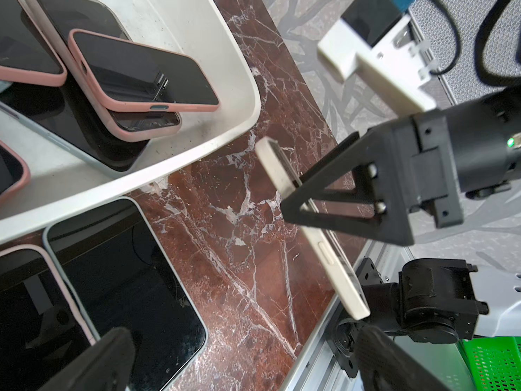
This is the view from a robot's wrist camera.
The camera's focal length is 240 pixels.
What is the Euclidean distance from the gripper fingertips to the pink-cased phone near <117, 105> in metres? No need to be exact.
Answer: 0.20 m.
Tell me how to nudge the arm so it's aiming right at the white storage box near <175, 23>. (Unit: metres) No need to be exact.
Answer: Left: 0.09 m, up: 0.15 m.
Ignoring left-right and up-down, how far ahead of the fingers along the gripper's pointing direction is the white storage box in metres? No need to be exact.
Answer: 0.31 m.
